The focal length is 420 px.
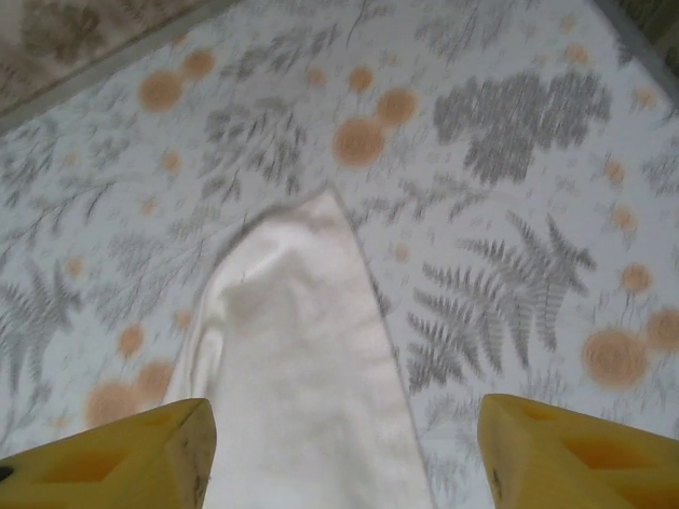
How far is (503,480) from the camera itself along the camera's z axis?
8.2 centimetres

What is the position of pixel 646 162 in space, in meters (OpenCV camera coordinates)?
(0.221, -0.066, 0.299)

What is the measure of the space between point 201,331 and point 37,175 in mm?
208

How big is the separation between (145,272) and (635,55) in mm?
413

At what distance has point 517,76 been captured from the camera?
0.32 metres

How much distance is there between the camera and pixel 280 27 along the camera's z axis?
0.36m

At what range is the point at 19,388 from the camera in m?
0.33

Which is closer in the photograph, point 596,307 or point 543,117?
point 596,307

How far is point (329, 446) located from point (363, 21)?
33.5 centimetres

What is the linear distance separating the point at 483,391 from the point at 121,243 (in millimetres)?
301

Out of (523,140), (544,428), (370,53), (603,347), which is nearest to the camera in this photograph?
(544,428)

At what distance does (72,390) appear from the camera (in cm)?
32.7

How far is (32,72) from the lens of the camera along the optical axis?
1.240 feet

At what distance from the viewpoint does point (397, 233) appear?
1.031 feet

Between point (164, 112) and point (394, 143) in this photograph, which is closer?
point (394, 143)

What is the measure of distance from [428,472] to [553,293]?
15.1 cm

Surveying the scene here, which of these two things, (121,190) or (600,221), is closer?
(600,221)

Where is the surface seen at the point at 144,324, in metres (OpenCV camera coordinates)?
(-0.153, 0.054, 0.329)

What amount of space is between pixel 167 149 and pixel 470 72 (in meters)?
0.25

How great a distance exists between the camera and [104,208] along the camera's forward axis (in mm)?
350

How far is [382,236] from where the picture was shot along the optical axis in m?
0.32

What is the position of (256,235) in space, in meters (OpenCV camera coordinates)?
(-0.065, -0.015, 0.329)

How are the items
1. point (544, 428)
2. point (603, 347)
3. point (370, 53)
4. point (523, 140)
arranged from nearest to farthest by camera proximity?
point (544, 428), point (603, 347), point (523, 140), point (370, 53)
